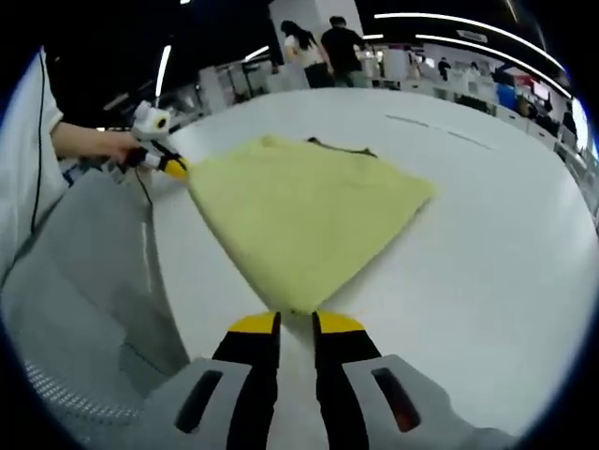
So which is further, pixel (x=189, y=144) or pixel (x=255, y=191)?
Pixel (x=189, y=144).
Distance from camera: which is greater, pixel (x=364, y=262) or pixel (x=222, y=67)?
Pixel (x=222, y=67).
What is the depth separation between pixel (x=364, y=193) and pixel (x=197, y=88), the farther of the two?
Approximately 3.835 m.
